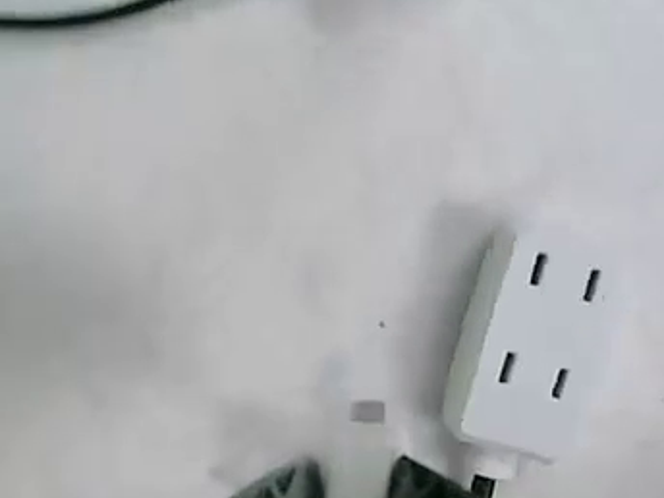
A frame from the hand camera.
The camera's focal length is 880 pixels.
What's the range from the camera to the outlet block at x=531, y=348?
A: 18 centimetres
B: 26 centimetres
A: 18 centimetres

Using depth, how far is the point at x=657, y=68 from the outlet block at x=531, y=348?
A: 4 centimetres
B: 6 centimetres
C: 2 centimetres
B: 6 centimetres

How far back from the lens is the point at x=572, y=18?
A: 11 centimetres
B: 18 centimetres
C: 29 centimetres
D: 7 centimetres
B: 18 centimetres

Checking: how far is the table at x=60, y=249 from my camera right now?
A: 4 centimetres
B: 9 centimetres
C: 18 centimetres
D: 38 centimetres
C: 18 centimetres

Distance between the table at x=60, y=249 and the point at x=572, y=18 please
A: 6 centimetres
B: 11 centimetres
B: 11 centimetres

